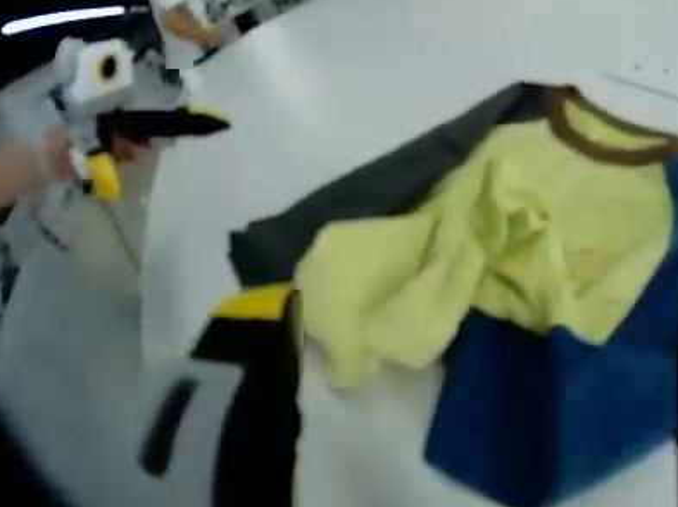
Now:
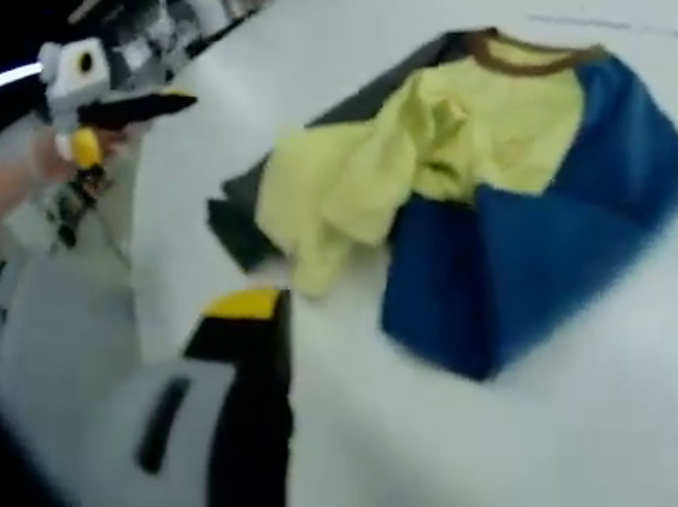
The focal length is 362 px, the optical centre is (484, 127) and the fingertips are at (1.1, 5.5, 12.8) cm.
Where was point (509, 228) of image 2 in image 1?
[585, 386]
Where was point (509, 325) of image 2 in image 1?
[569, 481]
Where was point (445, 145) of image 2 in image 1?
[516, 255]
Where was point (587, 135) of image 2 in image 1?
[673, 260]
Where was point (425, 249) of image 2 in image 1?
[483, 377]
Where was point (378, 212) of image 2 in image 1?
[433, 341]
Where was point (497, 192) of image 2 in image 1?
[576, 341]
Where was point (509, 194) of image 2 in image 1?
[589, 345]
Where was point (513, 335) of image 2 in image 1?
[571, 485]
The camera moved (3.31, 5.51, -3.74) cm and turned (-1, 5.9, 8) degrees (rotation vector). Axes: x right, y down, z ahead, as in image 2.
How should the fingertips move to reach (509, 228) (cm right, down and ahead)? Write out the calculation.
Match in image 1: (585, 386)
Lens distortion: too large to triangulate
Estimated depth ~ 16.6 cm
Right of the camera ~ 1.2 cm
Down from the camera ~ 4.8 cm
Offset = (right, down, depth) - fingertips = (1.2, 4.8, 16.6) - (1.1, 5.5, 12.8) = (0.1, -0.7, 3.8) cm
Between the fingers? no
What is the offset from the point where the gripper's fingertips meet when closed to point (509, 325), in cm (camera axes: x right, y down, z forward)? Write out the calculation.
Match in image 1: (569, 481)
Lens distortion: too large to triangulate
Estimated depth ~ 13.7 cm
Right of the camera ~ 1.1 cm
Down from the camera ~ 8.4 cm
Offset = (right, down, depth) - fingertips = (1.1, 8.4, 13.7) - (1.1, 5.5, 12.8) = (0.0, 2.9, 0.9) cm
Between the fingers? no
